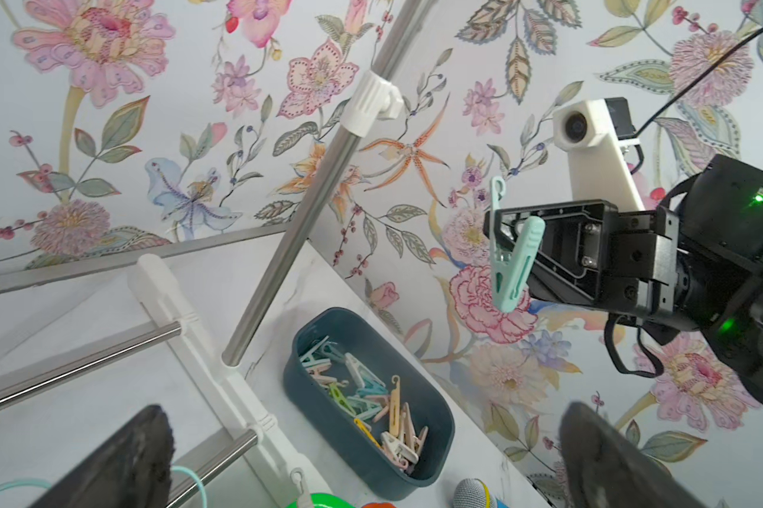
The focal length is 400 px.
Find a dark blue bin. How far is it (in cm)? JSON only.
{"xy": [339, 323], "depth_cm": 63.5}
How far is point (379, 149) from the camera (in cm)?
84.2
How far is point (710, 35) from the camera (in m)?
0.55
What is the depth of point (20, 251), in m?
0.50
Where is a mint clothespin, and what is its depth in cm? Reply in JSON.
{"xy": [512, 264], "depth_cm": 22.9}
